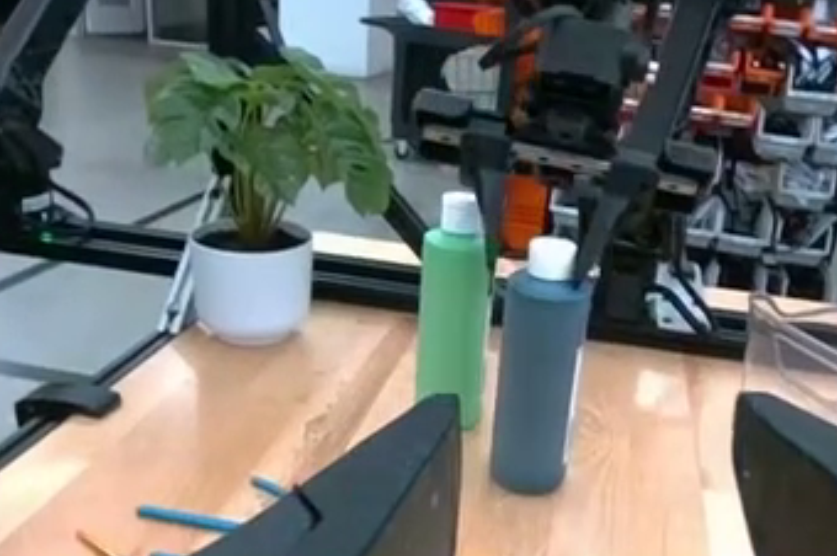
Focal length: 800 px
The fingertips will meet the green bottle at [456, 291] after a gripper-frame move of 5.2 cm to the left, 13.1 cm down and 39.3 cm forward.
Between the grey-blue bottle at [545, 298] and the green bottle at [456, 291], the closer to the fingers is the grey-blue bottle.
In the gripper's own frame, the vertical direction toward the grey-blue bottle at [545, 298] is down.
